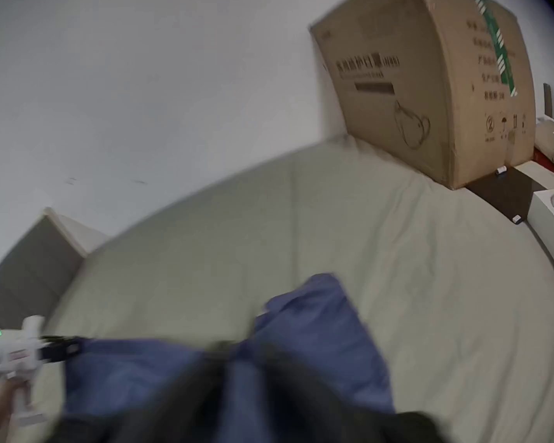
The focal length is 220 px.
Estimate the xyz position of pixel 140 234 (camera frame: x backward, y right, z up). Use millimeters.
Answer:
(-796, -561, -40)

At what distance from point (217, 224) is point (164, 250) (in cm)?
18.4

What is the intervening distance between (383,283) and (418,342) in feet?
0.34

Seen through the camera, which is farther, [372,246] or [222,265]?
[222,265]

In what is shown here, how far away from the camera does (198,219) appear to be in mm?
682

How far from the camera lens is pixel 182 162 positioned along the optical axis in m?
0.85

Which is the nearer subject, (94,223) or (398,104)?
(398,104)

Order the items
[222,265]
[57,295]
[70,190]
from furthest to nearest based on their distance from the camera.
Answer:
[70,190] → [57,295] → [222,265]

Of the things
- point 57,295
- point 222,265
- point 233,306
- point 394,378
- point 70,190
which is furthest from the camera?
point 70,190

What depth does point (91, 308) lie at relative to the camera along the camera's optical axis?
1.589 feet

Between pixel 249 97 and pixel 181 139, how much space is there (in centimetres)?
31.7

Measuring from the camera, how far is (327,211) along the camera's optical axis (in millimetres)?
483

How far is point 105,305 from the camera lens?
0.47 m

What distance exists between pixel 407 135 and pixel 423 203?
8.76 inches

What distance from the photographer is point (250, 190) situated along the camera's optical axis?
2.366 feet

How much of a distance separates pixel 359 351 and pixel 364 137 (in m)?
0.76

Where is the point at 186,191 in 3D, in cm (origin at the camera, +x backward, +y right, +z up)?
(-92.3, -39.9, 14.3)

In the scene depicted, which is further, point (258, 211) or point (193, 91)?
point (193, 91)

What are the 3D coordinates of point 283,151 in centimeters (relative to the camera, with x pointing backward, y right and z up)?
(-91.9, 3.2, 29.9)

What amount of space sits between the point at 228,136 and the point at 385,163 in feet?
1.93

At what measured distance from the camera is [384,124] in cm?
60.0

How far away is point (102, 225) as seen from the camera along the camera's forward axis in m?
0.90

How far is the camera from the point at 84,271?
76.1 centimetres
